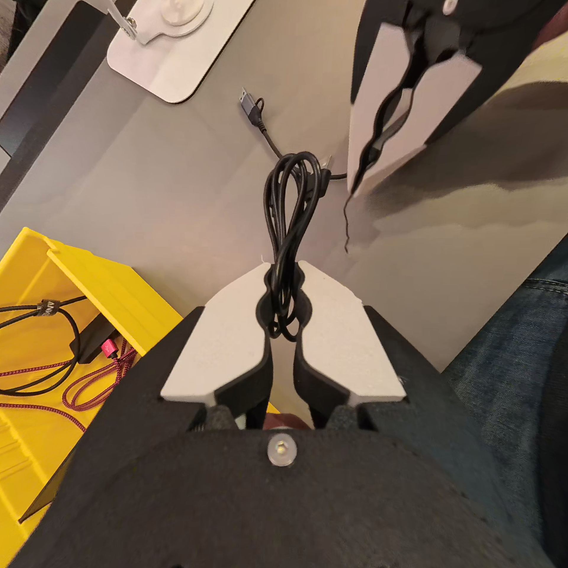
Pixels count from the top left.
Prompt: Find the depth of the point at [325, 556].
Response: ~3.7 centimetres

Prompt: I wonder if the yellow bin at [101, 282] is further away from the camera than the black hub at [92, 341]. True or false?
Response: false

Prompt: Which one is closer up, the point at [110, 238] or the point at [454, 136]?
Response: the point at [454, 136]

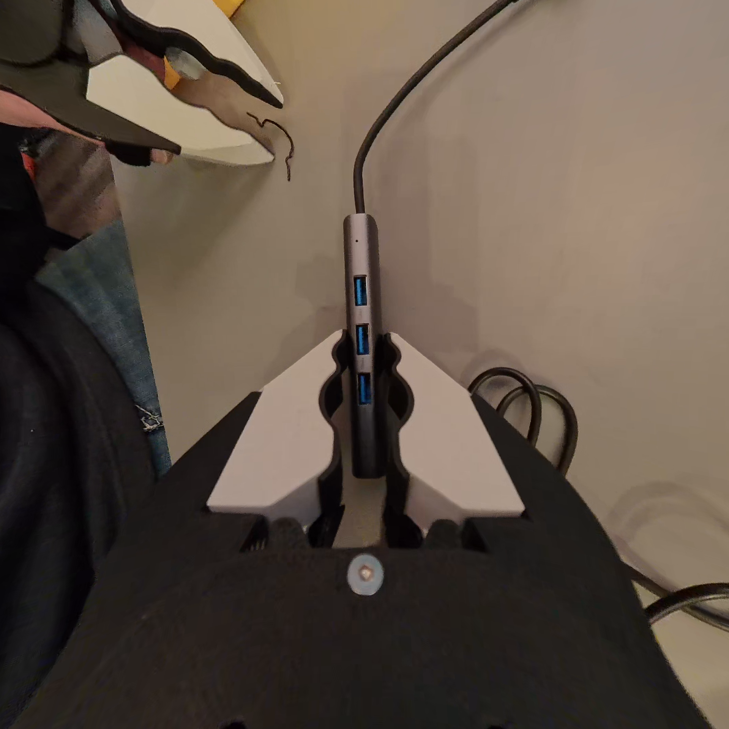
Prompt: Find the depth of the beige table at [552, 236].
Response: ~13.1 centimetres

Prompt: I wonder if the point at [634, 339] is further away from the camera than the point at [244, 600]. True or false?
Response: true

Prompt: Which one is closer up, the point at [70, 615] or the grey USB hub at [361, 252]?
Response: the grey USB hub at [361, 252]

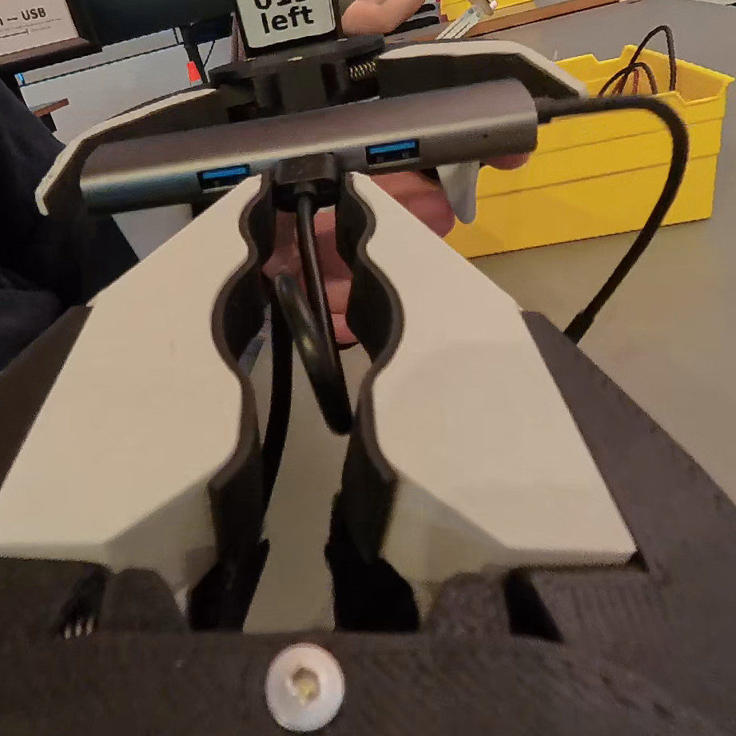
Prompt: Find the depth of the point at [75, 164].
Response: ~16.0 centimetres

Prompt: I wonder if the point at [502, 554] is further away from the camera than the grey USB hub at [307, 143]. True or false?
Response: false

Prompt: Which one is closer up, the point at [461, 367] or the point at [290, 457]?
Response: the point at [461, 367]

